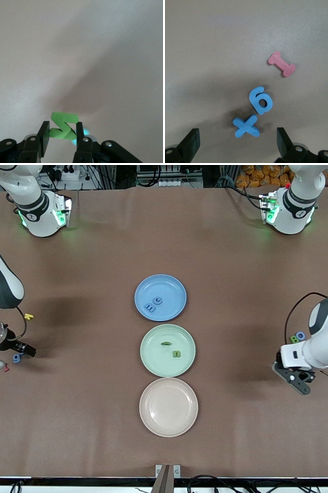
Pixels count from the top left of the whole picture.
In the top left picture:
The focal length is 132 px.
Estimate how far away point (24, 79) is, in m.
0.188
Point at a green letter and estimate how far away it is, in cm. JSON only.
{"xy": [63, 126], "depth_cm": 15.0}
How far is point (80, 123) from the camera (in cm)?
15.2
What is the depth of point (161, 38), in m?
0.184
